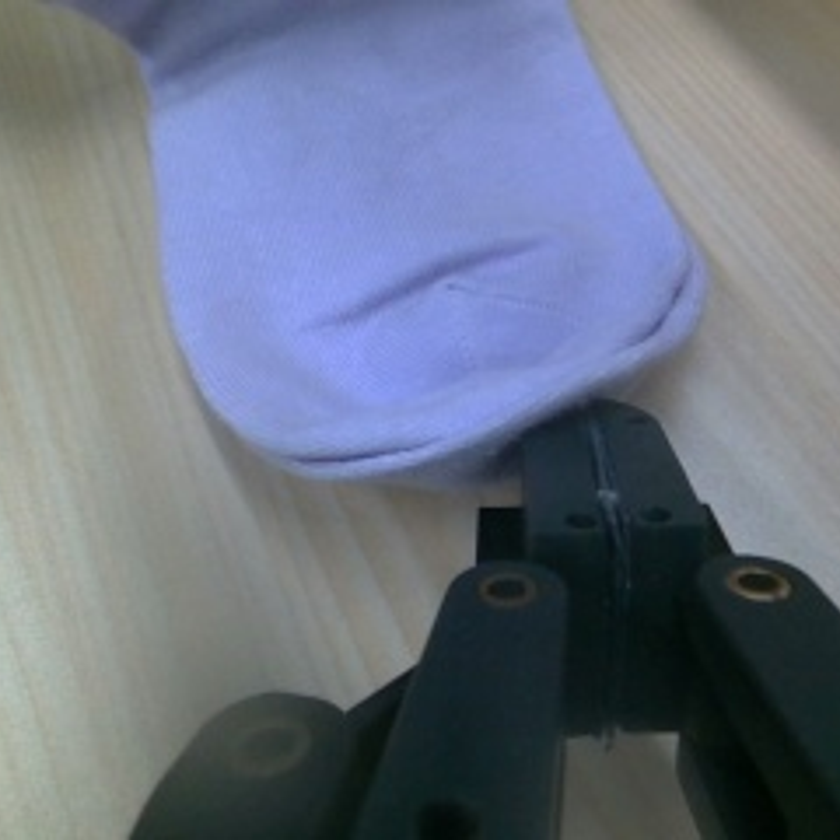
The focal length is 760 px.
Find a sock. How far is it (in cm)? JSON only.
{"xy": [432, 267], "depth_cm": 11.4}
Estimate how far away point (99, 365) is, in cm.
13.0
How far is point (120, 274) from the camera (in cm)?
13.7
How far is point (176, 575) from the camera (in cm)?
11.4
